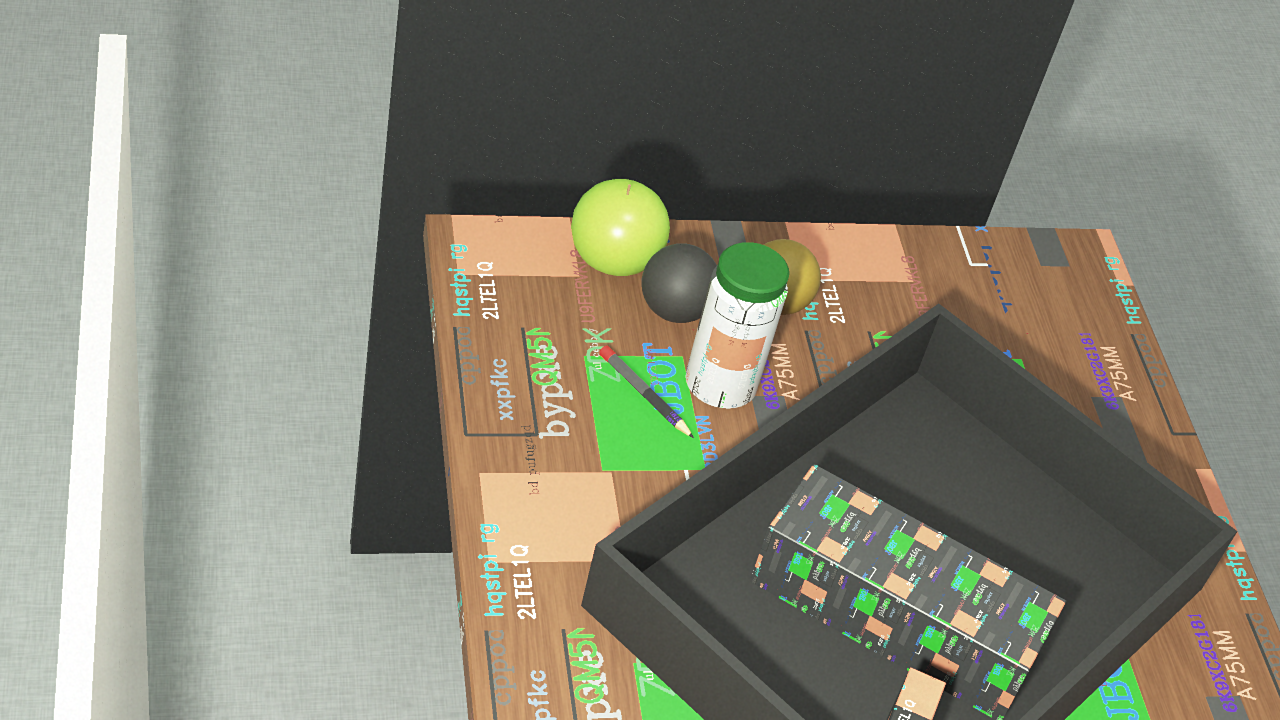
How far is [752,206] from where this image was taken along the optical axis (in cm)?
210.9

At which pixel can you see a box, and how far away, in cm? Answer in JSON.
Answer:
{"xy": [906, 590], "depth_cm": 142.8}

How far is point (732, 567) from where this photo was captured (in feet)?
4.934

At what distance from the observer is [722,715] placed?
4.561 ft

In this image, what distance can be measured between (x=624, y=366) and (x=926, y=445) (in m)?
0.255

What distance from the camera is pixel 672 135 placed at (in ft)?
6.619

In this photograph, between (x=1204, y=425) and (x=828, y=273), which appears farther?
(x=1204, y=425)

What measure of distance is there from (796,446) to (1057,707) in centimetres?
29.9

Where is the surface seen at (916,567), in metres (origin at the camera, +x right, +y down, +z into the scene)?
(0.201, 0.151, 1.444)

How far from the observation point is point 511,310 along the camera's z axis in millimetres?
1654

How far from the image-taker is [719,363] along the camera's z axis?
157.4 centimetres

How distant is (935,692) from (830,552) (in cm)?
13.3

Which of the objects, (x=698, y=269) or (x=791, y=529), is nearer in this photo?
(x=791, y=529)

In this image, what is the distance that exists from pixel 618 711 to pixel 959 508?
0.349m

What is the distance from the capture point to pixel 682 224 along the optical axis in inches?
69.29

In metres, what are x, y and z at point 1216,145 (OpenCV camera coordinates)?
(0.964, -0.359, 3.316)

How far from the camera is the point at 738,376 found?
1582mm

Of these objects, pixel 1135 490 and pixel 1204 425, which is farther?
pixel 1204 425

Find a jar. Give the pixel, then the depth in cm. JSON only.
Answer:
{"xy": [737, 325], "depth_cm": 154.0}
